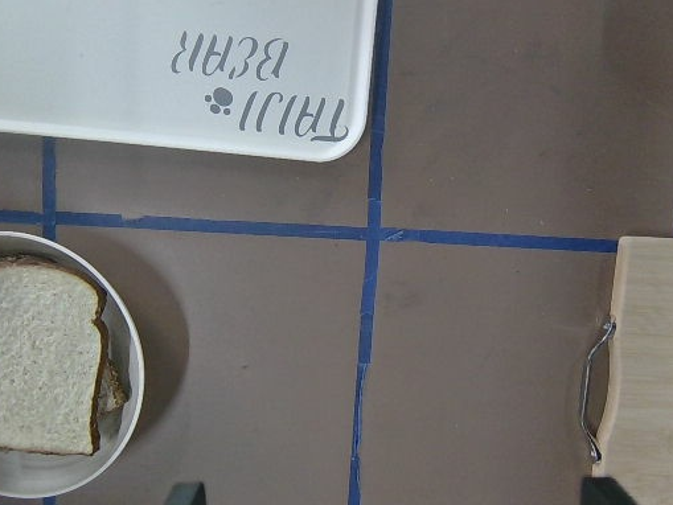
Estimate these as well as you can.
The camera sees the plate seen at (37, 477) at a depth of 47 cm.
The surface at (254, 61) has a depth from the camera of 45 cm.
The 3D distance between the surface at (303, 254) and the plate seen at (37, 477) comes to 27 cm.
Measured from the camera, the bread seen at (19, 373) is 45 cm away.
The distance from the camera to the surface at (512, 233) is 47 cm.
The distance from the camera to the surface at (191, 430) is 48 cm.
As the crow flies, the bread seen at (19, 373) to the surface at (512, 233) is 38 cm.
